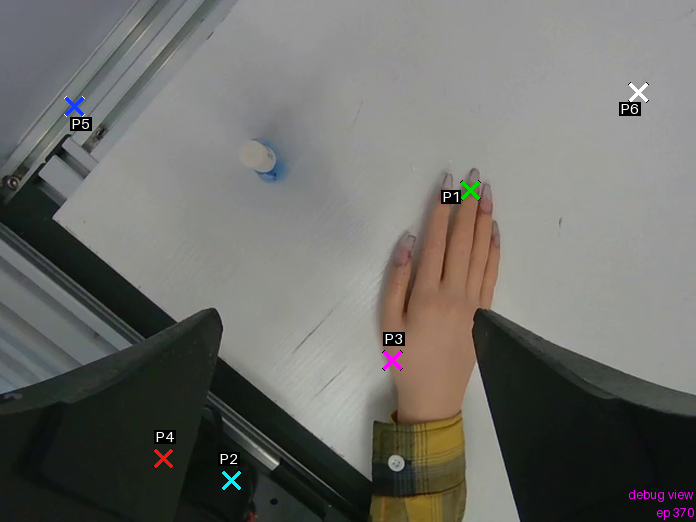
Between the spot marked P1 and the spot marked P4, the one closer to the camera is the spot marked P4.
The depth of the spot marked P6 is 32.7 centimetres.
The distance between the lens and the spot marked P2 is 32.7 centimetres.
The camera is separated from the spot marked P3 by 33.2 centimetres.
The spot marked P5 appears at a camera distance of 33.3 centimetres.
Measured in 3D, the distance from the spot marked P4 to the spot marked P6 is 39.4 centimetres.
